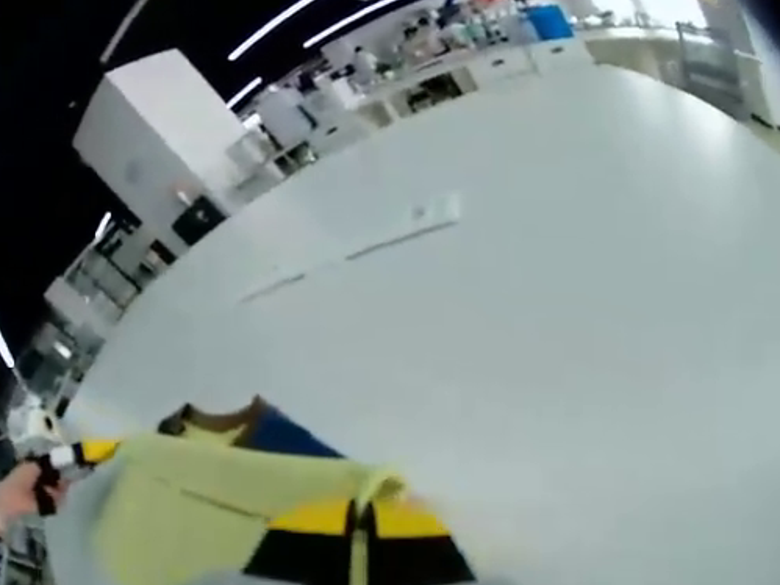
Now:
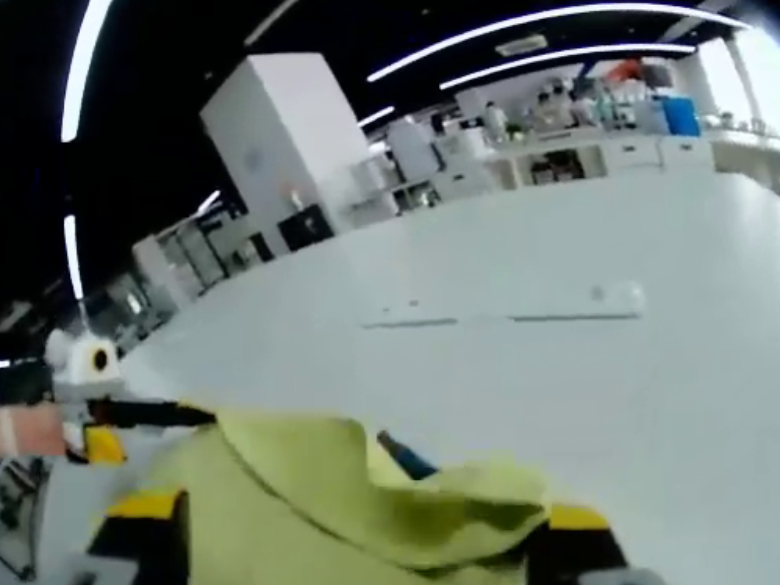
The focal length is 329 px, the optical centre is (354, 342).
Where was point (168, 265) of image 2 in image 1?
[83, 300]
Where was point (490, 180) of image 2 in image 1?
[364, 124]
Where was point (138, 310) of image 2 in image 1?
[68, 354]
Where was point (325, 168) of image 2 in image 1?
[204, 157]
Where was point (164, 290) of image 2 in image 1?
[86, 325]
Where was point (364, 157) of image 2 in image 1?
[239, 136]
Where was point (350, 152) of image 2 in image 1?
[225, 135]
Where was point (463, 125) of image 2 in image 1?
[333, 77]
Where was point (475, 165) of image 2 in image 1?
[348, 114]
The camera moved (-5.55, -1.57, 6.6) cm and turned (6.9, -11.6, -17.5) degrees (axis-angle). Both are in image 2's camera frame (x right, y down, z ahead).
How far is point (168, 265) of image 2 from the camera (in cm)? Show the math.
Match in image 1: (83, 300)
Lens distortion: too large to triangulate
Depth by eye ≈ 555.4 cm
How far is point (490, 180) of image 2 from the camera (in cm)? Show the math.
Match in image 1: (364, 124)
Lens distortion: too large to triangulate
Depth by eye ≈ 187.3 cm
